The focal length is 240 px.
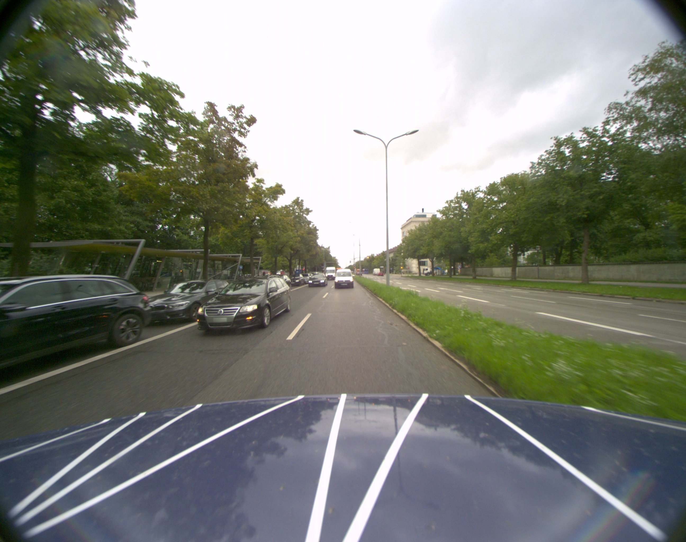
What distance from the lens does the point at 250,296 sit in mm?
8472

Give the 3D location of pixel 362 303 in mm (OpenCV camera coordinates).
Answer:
(913, 1511, 12216)

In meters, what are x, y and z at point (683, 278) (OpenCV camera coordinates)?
(30.17, 0.45, 21.42)

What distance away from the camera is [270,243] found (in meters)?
23.8

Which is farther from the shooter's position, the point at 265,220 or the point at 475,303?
the point at 265,220

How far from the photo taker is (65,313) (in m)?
4.39

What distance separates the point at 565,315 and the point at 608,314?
1.89 m

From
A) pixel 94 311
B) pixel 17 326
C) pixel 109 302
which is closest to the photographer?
pixel 17 326

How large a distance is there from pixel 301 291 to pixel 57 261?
15356mm

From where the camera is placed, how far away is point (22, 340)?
146 inches

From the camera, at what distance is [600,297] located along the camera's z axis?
14.8 meters

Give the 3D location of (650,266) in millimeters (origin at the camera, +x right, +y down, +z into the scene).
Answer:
(30122, -701, 23724)

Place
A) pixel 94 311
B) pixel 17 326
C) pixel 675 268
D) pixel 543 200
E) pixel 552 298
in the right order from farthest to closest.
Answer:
pixel 675 268 > pixel 543 200 > pixel 552 298 > pixel 94 311 > pixel 17 326

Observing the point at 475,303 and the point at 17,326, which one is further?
the point at 475,303

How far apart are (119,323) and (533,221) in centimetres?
2892

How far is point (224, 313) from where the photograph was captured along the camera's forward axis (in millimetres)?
6001

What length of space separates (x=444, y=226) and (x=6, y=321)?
44432 mm

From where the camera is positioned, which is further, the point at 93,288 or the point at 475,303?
the point at 475,303

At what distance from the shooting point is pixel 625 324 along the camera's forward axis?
7.32m

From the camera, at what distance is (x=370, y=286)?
773 inches

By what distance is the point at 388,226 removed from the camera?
15300 millimetres

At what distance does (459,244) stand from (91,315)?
3636cm

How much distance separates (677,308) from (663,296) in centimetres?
396
